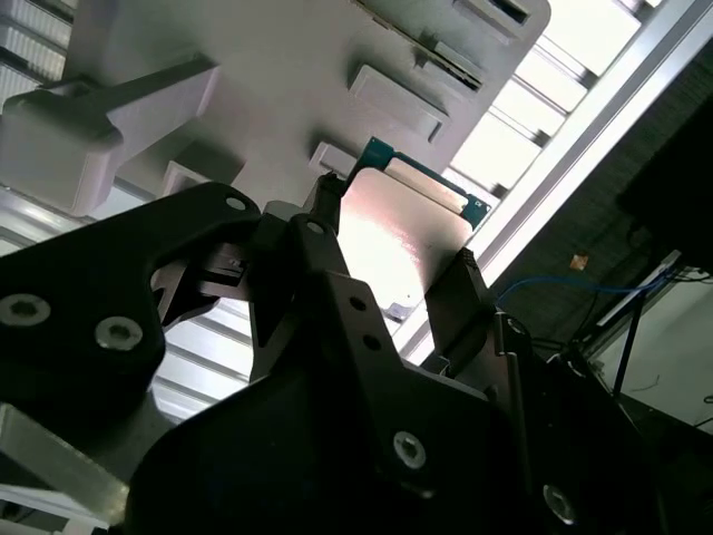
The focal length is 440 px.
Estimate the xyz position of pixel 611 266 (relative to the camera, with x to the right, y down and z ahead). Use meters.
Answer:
(0.749, 0.009, 1.280)

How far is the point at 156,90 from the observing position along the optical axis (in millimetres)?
175

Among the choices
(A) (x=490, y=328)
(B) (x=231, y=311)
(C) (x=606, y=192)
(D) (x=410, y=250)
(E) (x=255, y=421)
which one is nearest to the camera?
(E) (x=255, y=421)

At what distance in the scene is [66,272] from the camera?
72 mm

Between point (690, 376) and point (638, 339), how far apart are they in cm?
25.5

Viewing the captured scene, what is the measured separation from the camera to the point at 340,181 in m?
0.154

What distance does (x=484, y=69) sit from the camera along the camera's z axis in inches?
9.52

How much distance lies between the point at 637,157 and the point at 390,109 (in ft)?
3.711

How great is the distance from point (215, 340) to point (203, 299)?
0.840ft

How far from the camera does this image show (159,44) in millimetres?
235

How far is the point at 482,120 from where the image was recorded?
26.1cm

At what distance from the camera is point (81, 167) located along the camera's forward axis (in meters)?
0.127

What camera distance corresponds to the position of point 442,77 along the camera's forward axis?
0.228 metres

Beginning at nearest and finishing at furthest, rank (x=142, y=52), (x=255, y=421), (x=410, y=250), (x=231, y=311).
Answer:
(x=255, y=421) → (x=410, y=250) → (x=142, y=52) → (x=231, y=311)

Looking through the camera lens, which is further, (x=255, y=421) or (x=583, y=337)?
(x=583, y=337)

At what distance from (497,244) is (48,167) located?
0.845ft

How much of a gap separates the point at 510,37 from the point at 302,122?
12.2cm

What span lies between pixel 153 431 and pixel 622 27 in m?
0.289

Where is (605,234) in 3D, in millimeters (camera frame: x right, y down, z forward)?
(702, -82, 1227)

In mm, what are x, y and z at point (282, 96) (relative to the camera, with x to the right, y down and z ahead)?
(-41, -95, 249)

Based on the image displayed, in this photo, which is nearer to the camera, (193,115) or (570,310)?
(193,115)

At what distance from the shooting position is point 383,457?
6.1 cm

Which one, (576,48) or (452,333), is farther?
(576,48)
